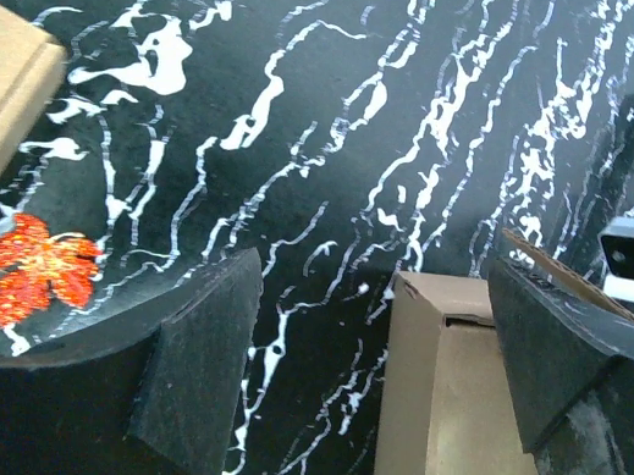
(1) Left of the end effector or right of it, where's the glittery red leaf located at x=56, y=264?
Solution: Left.
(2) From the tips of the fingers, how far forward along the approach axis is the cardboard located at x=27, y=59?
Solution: Approximately 5.5 cm.
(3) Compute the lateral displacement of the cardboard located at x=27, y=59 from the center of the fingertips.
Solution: 11.7 cm to the left.
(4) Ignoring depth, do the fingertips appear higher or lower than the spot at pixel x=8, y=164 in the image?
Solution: Lower.
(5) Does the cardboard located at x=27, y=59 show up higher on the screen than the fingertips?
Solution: Yes.
